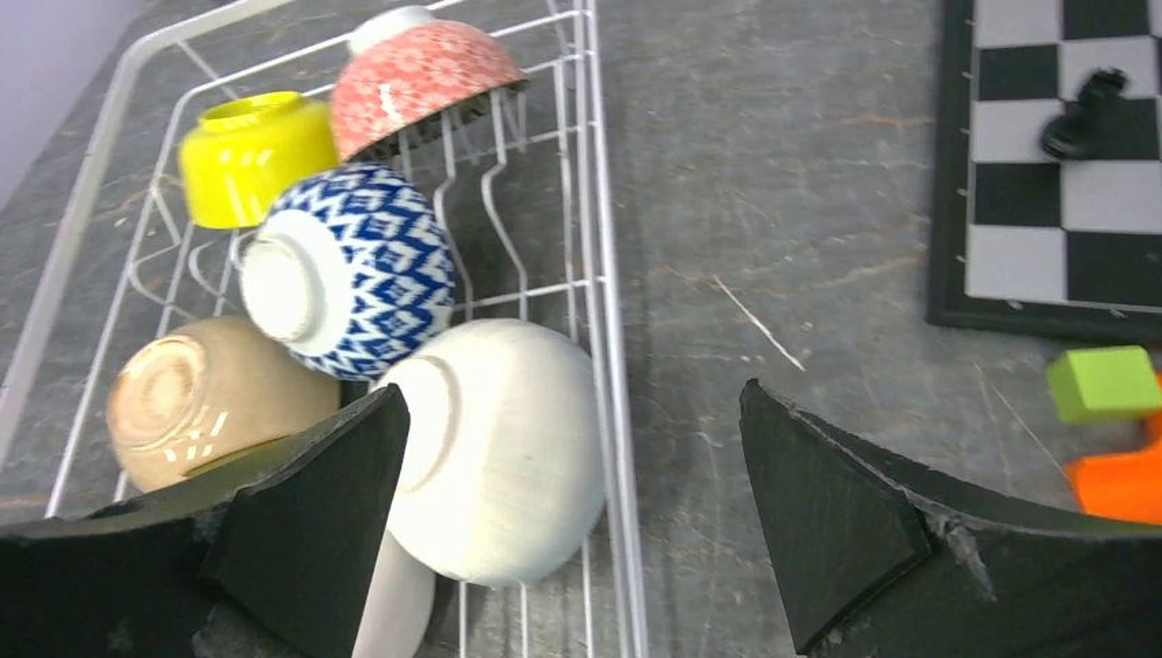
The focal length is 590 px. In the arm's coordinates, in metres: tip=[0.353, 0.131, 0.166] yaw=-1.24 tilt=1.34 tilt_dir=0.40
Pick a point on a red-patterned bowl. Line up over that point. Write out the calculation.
Red-patterned bowl: at (429, 65)
Going straight down, the gripper lands at: (633, 460)
Gap right in the image ≈ -0.083 m
Gap up in the image ≈ 0.186 m
Image right, in the arm's axes = (cos(yaw), sin(yaw)) = (cos(-1.24), sin(-1.24)) = (0.325, -0.946)
Image up, in the arm's axes = (-sin(yaw), cos(yaw)) = (0.946, 0.325)
Move = gap right * image right + gap up * image up = -0.083 * (0.325, -0.946) + 0.186 * (0.946, 0.325) = (0.149, 0.139) m
Goal = tip + move = (0.353, 0.131) + (0.149, 0.139) = (0.502, 0.270) m
Distance to move = sqrt(0.149^2 + 0.139^2) = 0.204 m
Already lined up (within 0.02 m)? 0.204 >= 0.02, so no
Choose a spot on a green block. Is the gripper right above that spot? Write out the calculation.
Green block: at (1103, 383)
Going straight down, the gripper lands at: (633, 460)
Gap right in the image ≈ 0.176 m
Gap up in the image ≈ 0.030 m
Image right, in the arm's axes = (cos(yaw), sin(yaw)) = (cos(-1.24), sin(-1.24)) = (0.325, -0.946)
Image up, in the arm's axes = (-sin(yaw), cos(yaw)) = (0.946, 0.325)
Move = gap right * image right + gap up * image up = 0.176 * (0.325, -0.946) + 0.030 * (0.946, 0.325) = (0.086, -0.157) m
Goal = tip + move = (0.353, 0.131) + (0.086, -0.157) = (0.439, -0.026) m
Distance to move = sqrt(0.086^2 + (-0.157)^2) = 0.179 m
Lined up (within 0.02 m)? 0.179 >= 0.02, so no
